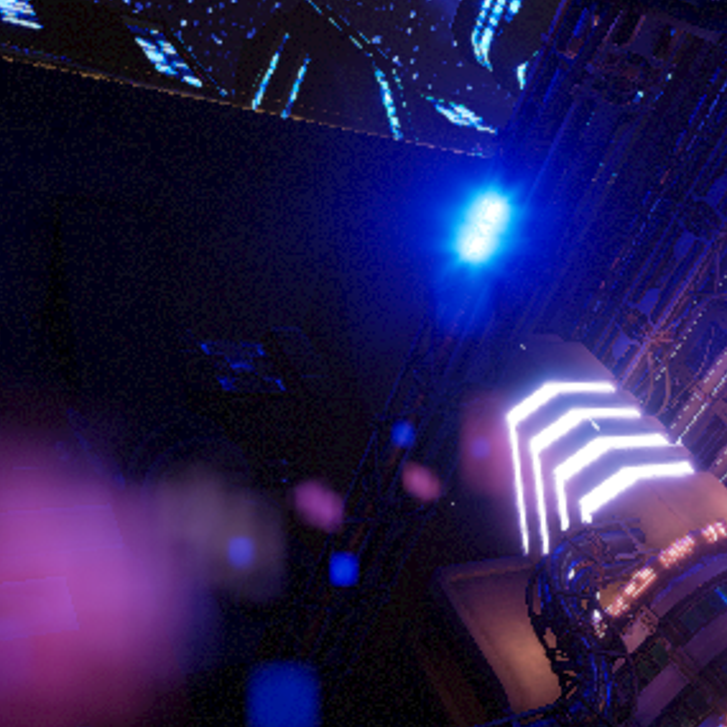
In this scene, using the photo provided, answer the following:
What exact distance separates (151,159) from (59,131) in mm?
7071

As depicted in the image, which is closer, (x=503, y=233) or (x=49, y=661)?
(x=503, y=233)

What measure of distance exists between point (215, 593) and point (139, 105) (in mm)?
45689

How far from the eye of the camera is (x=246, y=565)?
4299 cm

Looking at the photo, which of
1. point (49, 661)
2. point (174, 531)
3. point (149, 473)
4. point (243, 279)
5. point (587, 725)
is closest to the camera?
point (587, 725)

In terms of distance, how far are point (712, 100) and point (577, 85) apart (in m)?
38.3

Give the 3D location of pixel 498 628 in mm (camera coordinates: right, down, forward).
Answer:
(7247, 14284, 41803)

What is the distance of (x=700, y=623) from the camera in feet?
122

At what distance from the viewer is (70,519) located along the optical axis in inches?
1683

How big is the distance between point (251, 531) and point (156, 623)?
8.51 meters

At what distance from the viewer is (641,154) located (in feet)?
185

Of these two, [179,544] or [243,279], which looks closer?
[179,544]

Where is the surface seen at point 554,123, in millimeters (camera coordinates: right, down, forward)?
(4982, -6002, 22341)

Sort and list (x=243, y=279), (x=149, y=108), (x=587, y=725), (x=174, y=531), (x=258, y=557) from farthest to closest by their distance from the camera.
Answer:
(x=243, y=279) → (x=149, y=108) → (x=174, y=531) → (x=258, y=557) → (x=587, y=725)

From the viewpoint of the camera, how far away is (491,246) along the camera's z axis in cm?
2403

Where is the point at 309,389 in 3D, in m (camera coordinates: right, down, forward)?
(-4.91, 2.83, 76.34)

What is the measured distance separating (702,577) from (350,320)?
1818 inches

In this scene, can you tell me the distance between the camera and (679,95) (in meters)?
54.5

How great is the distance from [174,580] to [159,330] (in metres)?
26.2

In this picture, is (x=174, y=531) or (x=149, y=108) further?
(x=149, y=108)

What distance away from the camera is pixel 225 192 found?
7320 centimetres

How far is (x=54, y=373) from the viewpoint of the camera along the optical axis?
6580 centimetres

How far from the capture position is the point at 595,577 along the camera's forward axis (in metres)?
36.6
